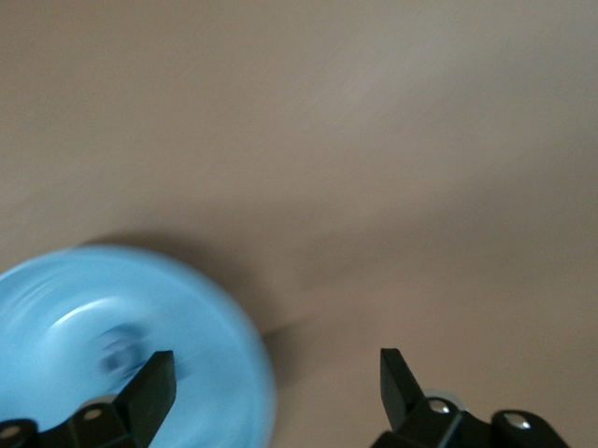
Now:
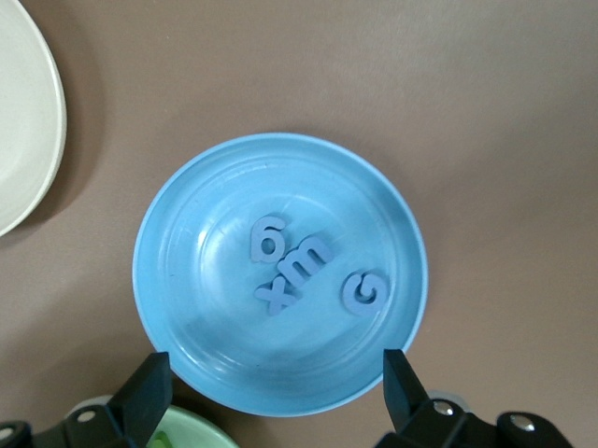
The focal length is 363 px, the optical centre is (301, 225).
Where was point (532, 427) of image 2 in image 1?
on the gripper
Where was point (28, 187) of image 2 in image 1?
out of view
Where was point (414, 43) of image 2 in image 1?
[296, 177]
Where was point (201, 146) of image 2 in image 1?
[51, 236]
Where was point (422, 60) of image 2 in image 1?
[302, 195]
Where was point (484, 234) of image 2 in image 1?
[340, 376]
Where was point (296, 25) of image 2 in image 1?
[174, 133]
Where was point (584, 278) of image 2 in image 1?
hidden
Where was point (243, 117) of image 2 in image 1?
[103, 215]
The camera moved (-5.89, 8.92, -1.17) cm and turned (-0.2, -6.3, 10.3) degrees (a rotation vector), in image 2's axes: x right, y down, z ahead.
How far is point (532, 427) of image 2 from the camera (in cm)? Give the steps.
Match in image 1: it moves with the camera, so can't triangulate
Estimated depth ≈ 9.2 cm
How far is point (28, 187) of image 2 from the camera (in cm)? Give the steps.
Match in image 1: out of view, so can't triangulate
Estimated depth ≈ 24.7 cm
